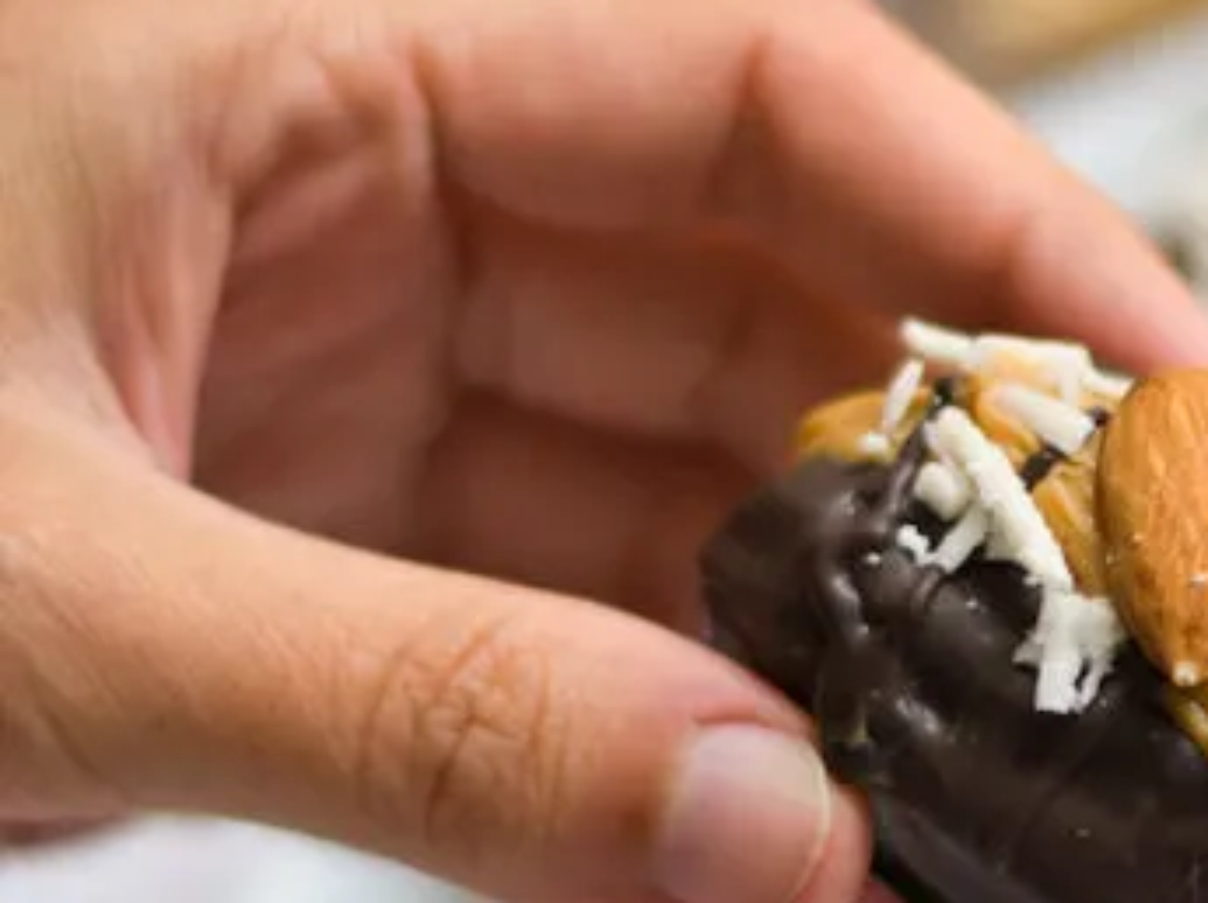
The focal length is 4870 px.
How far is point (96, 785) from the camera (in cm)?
31.5
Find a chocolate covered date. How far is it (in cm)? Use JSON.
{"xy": [1090, 680], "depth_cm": 31.4}
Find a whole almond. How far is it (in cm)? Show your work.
Location: (1195, 519)
Opposite edges: (1192, 372), (1195, 684)
Size in pixels = √((1195 − 1192)² + (684 − 372)²) = 312 px
Real size ≈ 2.0 cm
Distance = focal length × real size / size in pixels = 4870 × 2.0 / 312 = 31.2 cm
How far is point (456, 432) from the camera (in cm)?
40.4
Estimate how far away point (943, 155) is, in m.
0.368
